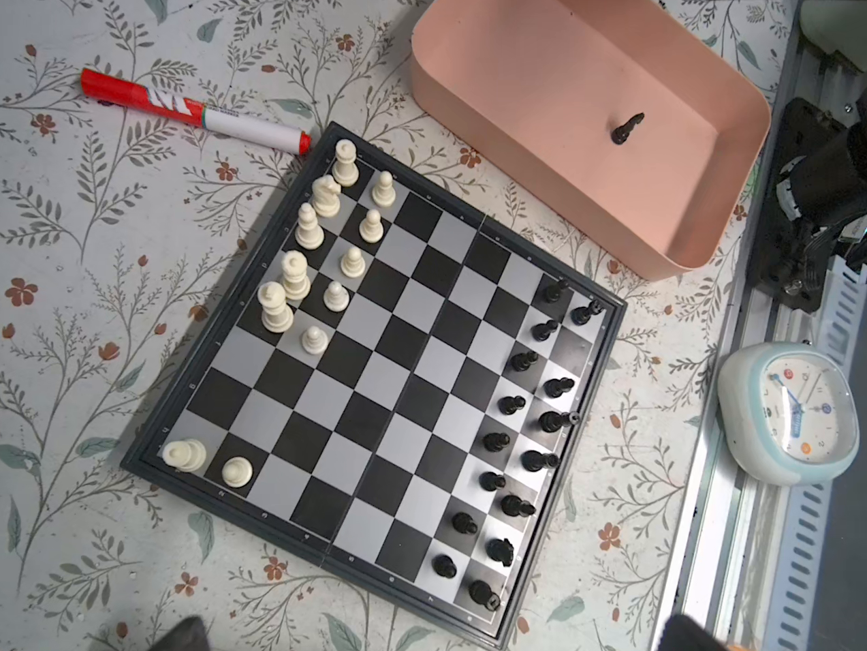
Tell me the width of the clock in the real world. 10.1 centimetres
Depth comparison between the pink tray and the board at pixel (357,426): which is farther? the pink tray
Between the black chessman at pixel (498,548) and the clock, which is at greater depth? That would be the clock.
